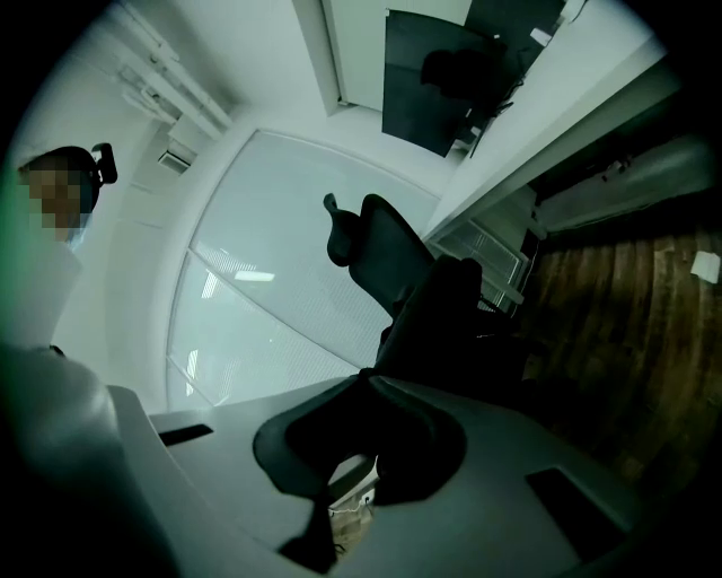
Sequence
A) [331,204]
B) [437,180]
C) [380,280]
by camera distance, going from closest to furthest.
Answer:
1. [331,204]
2. [380,280]
3. [437,180]

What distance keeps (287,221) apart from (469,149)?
131.7 centimetres

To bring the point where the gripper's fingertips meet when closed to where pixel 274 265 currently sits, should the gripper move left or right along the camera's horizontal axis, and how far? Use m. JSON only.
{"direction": "left", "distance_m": 0.577}

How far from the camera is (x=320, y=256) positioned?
1.023 m

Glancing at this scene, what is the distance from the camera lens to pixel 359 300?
1.011 metres

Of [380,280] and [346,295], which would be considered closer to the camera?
[380,280]

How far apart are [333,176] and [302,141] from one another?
453 millimetres

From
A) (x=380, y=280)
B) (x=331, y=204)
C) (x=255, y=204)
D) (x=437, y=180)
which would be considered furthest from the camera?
(x=255, y=204)

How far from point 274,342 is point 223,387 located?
759 mm

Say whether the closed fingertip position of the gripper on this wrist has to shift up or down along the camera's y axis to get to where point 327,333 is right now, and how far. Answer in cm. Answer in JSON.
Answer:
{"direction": "down", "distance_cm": 22.0}

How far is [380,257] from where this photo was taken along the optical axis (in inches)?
23.38

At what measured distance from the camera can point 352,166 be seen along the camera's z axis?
1003mm

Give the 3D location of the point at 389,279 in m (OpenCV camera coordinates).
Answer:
(0.097, -0.038, 0.635)

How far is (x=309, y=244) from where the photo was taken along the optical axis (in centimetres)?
102.6

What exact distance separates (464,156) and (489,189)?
99.0cm

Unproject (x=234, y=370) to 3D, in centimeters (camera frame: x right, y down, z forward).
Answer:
(-101.9, 63.9, 108.1)

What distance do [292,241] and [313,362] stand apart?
2.616ft

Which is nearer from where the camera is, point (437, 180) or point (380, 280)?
point (380, 280)

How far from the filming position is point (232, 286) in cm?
107.2

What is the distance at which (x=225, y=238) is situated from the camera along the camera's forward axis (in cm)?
107.2

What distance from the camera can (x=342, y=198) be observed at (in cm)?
101.0

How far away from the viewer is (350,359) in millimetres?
1021

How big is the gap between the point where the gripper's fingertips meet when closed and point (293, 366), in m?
1.143

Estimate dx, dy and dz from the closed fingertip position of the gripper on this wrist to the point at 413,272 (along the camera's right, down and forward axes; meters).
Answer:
(0.155, -0.103, 0.393)

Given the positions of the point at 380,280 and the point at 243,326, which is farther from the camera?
the point at 243,326

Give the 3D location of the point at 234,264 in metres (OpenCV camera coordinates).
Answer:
(-0.945, -0.180, 1.068)

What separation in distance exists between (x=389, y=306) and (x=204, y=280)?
4.764 ft
